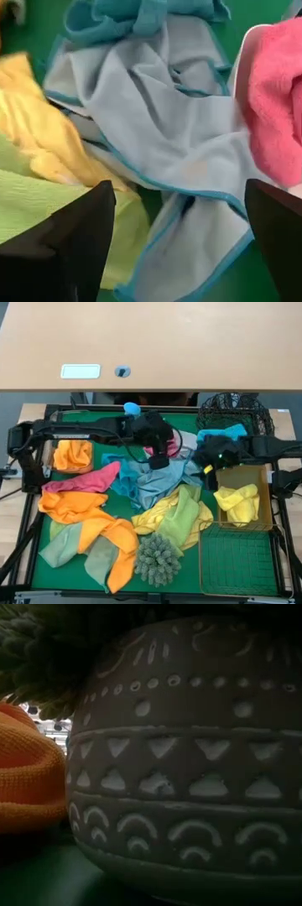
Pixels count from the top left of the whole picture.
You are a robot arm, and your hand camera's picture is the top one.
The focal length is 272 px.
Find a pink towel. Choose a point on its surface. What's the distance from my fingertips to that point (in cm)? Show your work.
Where the fingertips would meet: at (178, 195), depth: about 10.9 cm
Pink towel: at (296, 97), depth: about 22.3 cm
Forward = object depth - fingertip depth = 22.3 - 10.9 = 11.4 cm
Right of the fingertips: about 10.8 cm
Down from the fingertips: about -6.2 cm
Total distance = sqrt(forward^2 + right^2 + down^2) = sqrt(11.4^2 + 10.8^2 + (-6.2)^2) = 16.9 cm
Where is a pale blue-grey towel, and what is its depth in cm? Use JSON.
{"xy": [162, 143], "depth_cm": 27.4}
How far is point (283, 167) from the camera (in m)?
0.254
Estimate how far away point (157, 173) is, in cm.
26.0
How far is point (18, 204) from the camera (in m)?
0.202
